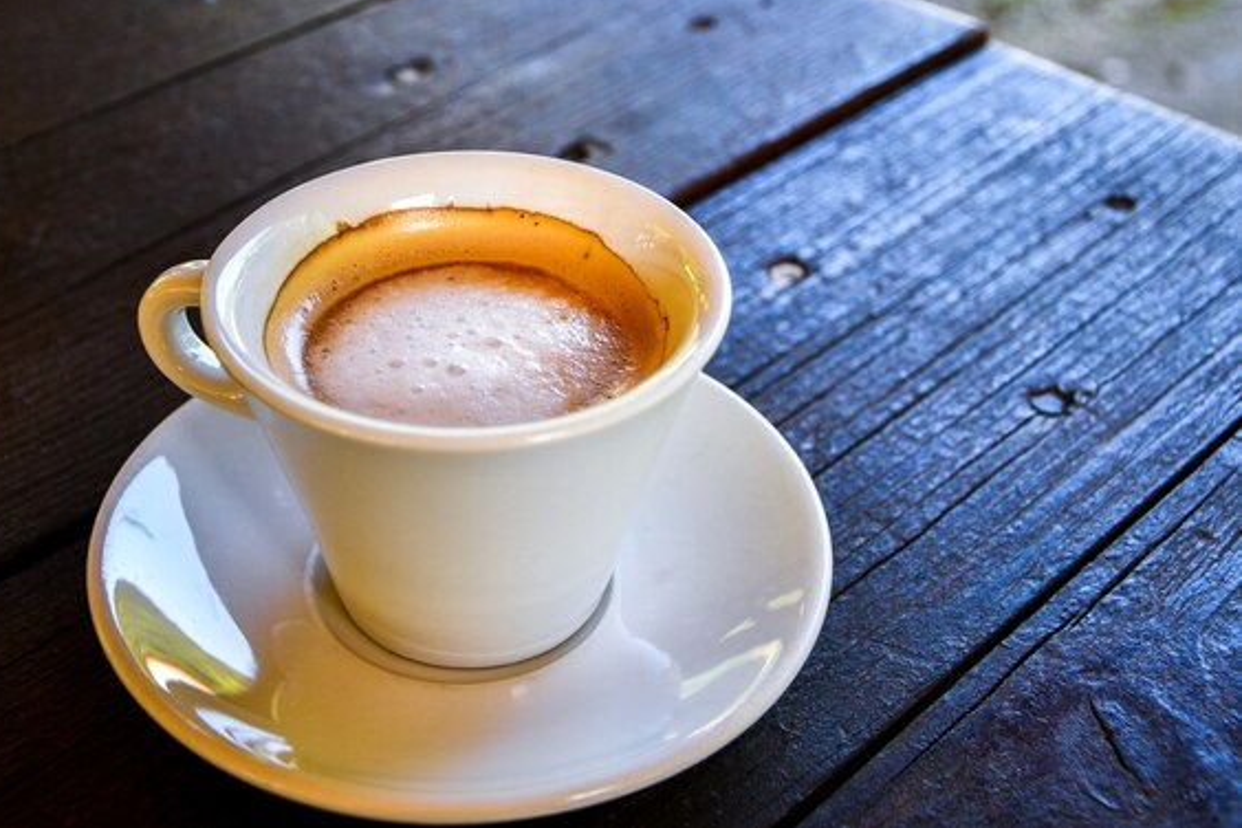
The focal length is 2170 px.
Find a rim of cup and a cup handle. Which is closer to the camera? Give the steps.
Rim of cup: pixel (461, 437), depth ≈ 30.1 cm
Cup handle: pixel (183, 338), depth ≈ 34.8 cm
Comparison: 30.1 < 34.8
Closer to the camera: rim of cup
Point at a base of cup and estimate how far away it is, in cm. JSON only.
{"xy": [421, 666], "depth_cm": 33.6}
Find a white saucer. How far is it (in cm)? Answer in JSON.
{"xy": [426, 734], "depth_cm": 32.1}
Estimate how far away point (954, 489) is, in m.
0.379
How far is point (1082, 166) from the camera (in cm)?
46.9
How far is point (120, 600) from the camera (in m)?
0.336
